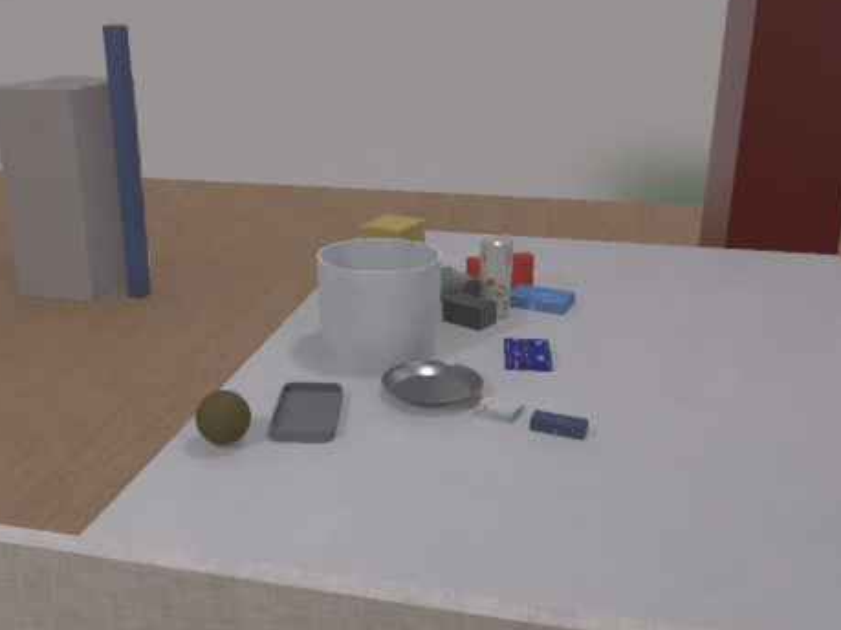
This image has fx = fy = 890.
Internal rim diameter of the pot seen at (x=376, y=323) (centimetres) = 18
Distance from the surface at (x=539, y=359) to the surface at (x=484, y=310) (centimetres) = 17
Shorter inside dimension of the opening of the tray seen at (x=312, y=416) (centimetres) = 8
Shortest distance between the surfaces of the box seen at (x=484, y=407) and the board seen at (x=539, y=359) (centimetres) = 12
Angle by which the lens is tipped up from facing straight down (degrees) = 70
